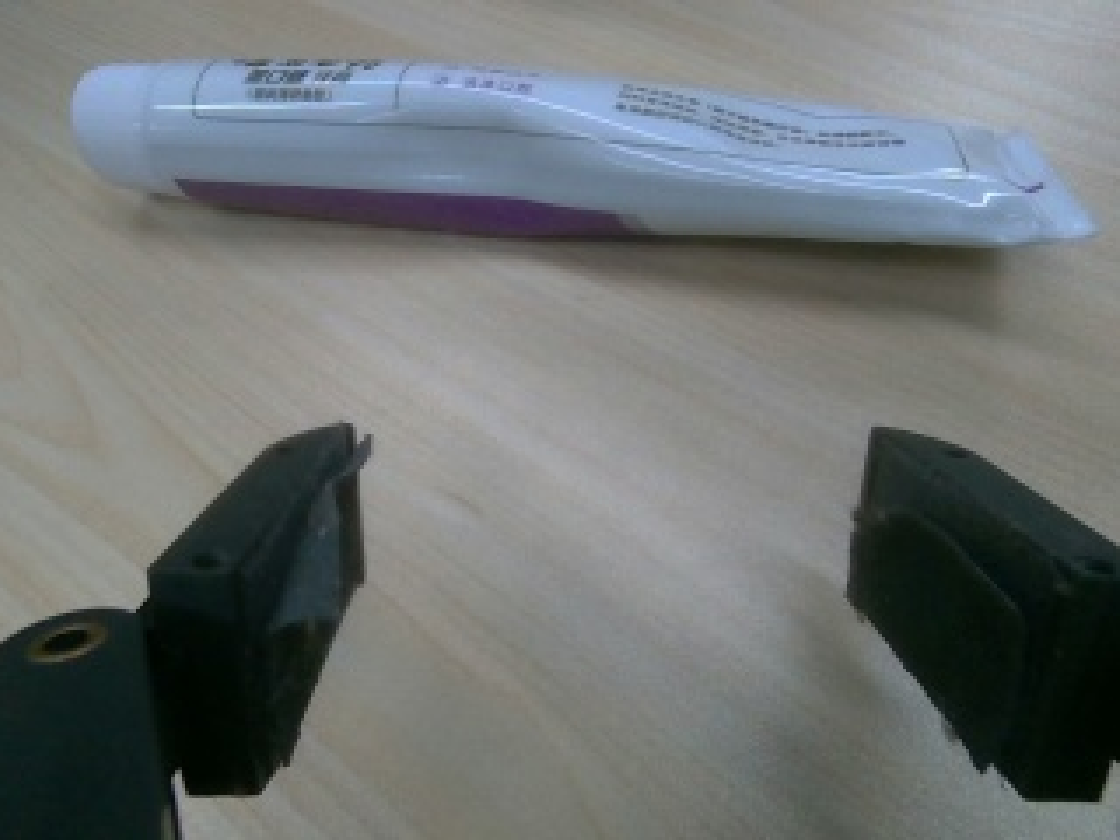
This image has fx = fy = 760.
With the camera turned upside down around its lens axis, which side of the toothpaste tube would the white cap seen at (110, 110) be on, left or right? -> Right.
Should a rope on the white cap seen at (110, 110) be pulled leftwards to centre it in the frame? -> No.
